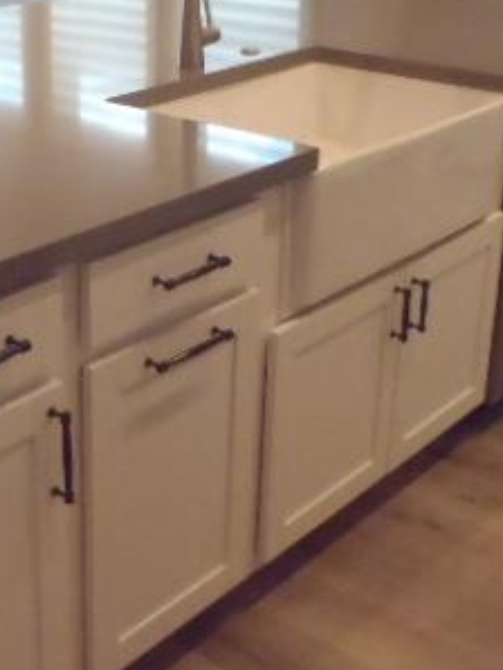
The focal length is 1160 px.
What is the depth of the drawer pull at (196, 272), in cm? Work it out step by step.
Edges: (152, 288), (230, 256)
Real span ≈ 12.9 cm
Span in pixels = √((230 − 152)² + (288 − 256)²) = 84 px
Depth = focal length × real span ÷ span in pixels = 1160 × 12.9 ÷ 84 = 178.1 cm
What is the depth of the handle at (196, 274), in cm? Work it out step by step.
Edges: (153, 287), (230, 256)
Real span ≈ 12.9 cm
Span in pixels = √((230 − 153)² + (287 − 256)²) = 83 px
Depth = focal length × real span ÷ span in pixels = 1160 × 12.9 ÷ 83 = 180.3 cm
